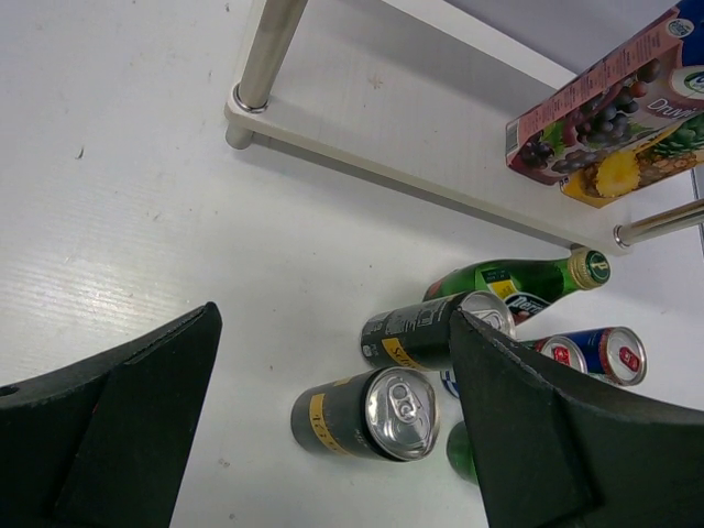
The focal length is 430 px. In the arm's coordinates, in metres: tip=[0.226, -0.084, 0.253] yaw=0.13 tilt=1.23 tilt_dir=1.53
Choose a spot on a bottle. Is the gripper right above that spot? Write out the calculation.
Bottle: pixel (529, 285)
Going straight down, the gripper lands at: (219, 366)
Offset right in the image ≈ 0.216 m
Offset up in the image ≈ 0.066 m
Image right, in the arm's axes = (cos(yaw), sin(yaw)) = (cos(0.13), sin(0.13)) = (0.992, 0.130)
Image up, in the arm's axes = (-sin(yaw), cos(yaw)) = (-0.130, 0.992)
Move = offset right * image right + offset up * image up = 0.216 * (0.992, 0.130) + 0.066 * (-0.130, 0.992) = (0.206, 0.094) m
Target = tip + move = (0.226, -0.084) + (0.206, 0.094) = (0.432, 0.010) m
Length of the move = sqrt(0.206^2 + 0.094^2) = 0.226 m
Lined up (within 0.02 m)? 0.226 >= 0.02, so no
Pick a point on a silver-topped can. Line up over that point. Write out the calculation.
Silver-topped can: pixel (561, 349)
Going straight down, the gripper lands at: (219, 366)
Offset right in the image ≈ 0.244 m
Offset up in the image ≈ 0.015 m
Image right, in the arm's axes = (cos(yaw), sin(yaw)) = (cos(0.13), sin(0.13)) = (0.992, 0.130)
Image up, in the arm's axes = (-sin(yaw), cos(yaw)) = (-0.130, 0.992)
Move = offset right * image right + offset up * image up = 0.244 * (0.992, 0.130) + 0.015 * (-0.130, 0.992) = (0.240, 0.047) m
Target = tip + move = (0.226, -0.084) + (0.240, 0.047) = (0.466, -0.037) m
Length of the move = sqrt(0.240^2 + 0.047^2) = 0.245 m
Lined up already (within 0.02 m)? 0.245 >= 0.02, so no
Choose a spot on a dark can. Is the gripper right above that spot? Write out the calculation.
Dark can: pixel (377, 415)
Going straight down, the gripper lands at: (219, 366)
Offset right in the image ≈ 0.072 m
Offset up in the image ≈ -0.035 m
Image right, in the arm's axes = (cos(yaw), sin(yaw)) = (cos(0.13), sin(0.13)) = (0.992, 0.130)
Image up, in the arm's axes = (-sin(yaw), cos(yaw)) = (-0.130, 0.992)
Move = offset right * image right + offset up * image up = 0.072 * (0.992, 0.130) + (-0.035) * (-0.130, 0.992) = (0.076, -0.025) m
Target = tip + move = (0.226, -0.084) + (0.076, -0.025) = (0.302, -0.109) m
Length of the move = sqrt(0.076^2 + (-0.025)^2) = 0.080 m
Lined up (within 0.02 m)? 0.080 >= 0.02, so no
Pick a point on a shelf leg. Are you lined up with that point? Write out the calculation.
Shelf leg: pixel (282, 15)
Going straight down, the gripper lands at: (219, 366)
Offset right in the image ≈ -0.009 m (measured in the arm's xy plane; from this camera angle, the point appears right of the landing spot)
Offset up in the image ≈ 0.206 m
Image right, in the arm's axes = (cos(yaw), sin(yaw)) = (cos(0.13), sin(0.13)) = (0.992, 0.130)
Image up, in the arm's axes = (-sin(yaw), cos(yaw)) = (-0.130, 0.992)
Move = offset right * image right + offset up * image up = -0.009 * (0.992, 0.130) + 0.206 * (-0.130, 0.992) = (-0.036, 0.203) m
Target = tip + move = (0.226, -0.084) + (-0.036, 0.203) = (0.190, 0.119) m
Length of the move = sqrt((-0.036)^2 + 0.203^2) = 0.206 m
Lined up (within 0.02 m)? 0.206 >= 0.02, so no
